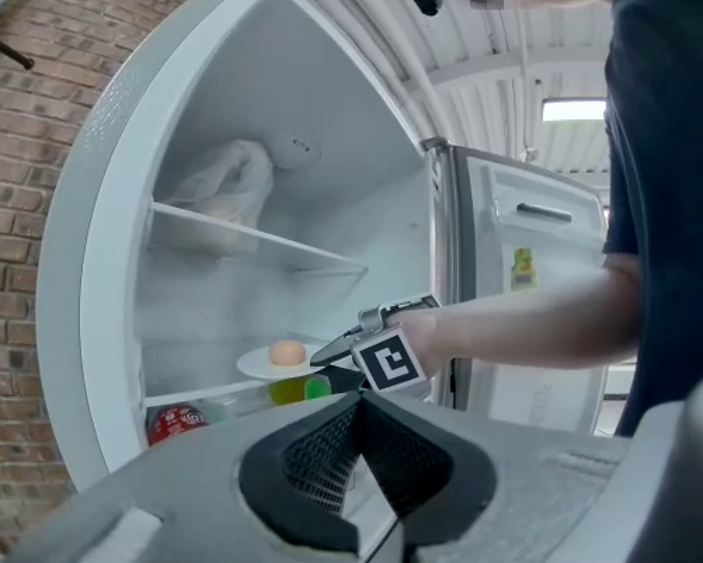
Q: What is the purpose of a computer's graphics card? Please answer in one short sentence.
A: A graphics card processes and renders images for display on a screen.
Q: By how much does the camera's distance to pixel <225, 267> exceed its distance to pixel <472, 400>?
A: 17 centimetres.
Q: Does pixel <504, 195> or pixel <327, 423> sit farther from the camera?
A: Pixel <504, 195> is farther.
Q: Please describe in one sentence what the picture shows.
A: A person's arm reaches towards an open refrigerator that holds an egg-like object on a white plate and a translucent bag on a shelf above, with a gripper in the foreground.
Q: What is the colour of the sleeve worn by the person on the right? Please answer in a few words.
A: Dark navy blue
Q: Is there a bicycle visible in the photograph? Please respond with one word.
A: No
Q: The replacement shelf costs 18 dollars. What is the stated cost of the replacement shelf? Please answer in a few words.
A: 18 dollars
